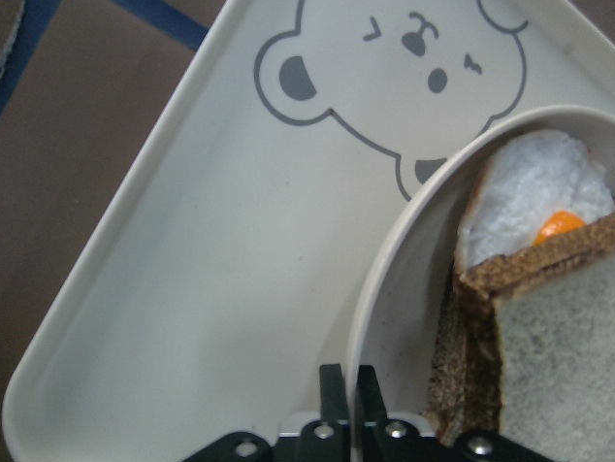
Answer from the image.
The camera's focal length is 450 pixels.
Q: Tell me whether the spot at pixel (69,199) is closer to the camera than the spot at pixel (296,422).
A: no
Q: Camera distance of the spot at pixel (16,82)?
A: Around 0.152 meters.
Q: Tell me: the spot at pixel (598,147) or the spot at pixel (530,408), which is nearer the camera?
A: The spot at pixel (530,408), it seems.
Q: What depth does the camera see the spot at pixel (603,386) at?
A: I'd say 0.164 meters.
